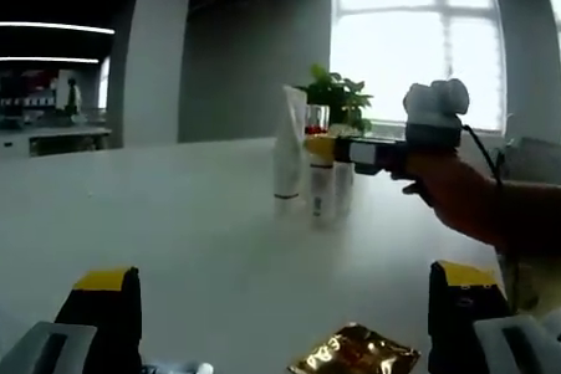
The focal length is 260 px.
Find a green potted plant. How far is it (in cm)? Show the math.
Pixel: (333, 91)
Edge pixels: (302, 85), (364, 108)
Apparent size = √((364 - 302)² + (108 - 85)²) = 66 px
True size ≈ 26.8 cm
Depth = focal length · true size / apparent size = 260 · 26.8 / 66 = 105.6 cm
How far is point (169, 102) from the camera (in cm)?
277.1
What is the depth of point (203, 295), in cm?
18.6
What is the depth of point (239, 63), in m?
3.097
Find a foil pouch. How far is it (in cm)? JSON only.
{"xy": [358, 367], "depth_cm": 11.4}
